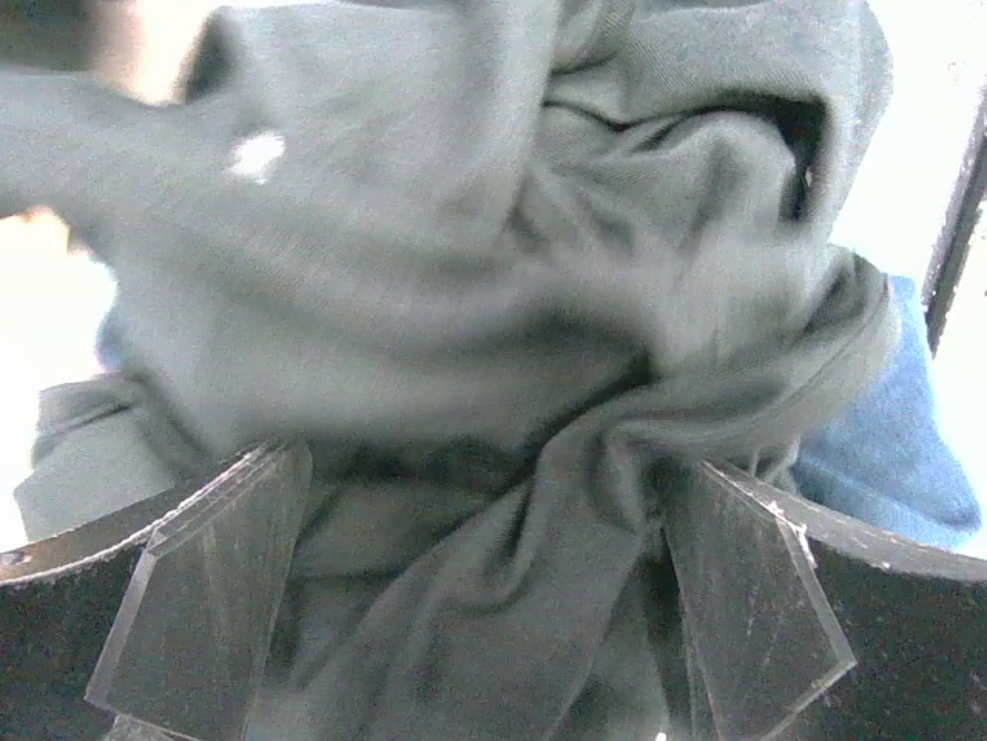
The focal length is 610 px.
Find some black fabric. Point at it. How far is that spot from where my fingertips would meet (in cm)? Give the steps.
Where the fingertips would meet: pixel (481, 448), depth ≈ 14.9 cm
Black fabric: pixel (518, 263), depth ≈ 10.8 cm
Ahead = object depth − fingertip depth = 10.8 − 14.9 = -4.1 cm
Right of the fingertips ≈ 0.8 cm
Down from the fingertips ≈ -3.8 cm
Total distance = √(ahead² + right² + down²) = √((-4.1)² + 0.8² + (-3.8)²) = 5.6 cm
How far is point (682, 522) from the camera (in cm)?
12.9
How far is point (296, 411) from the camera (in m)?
0.118
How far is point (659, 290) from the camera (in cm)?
10.6
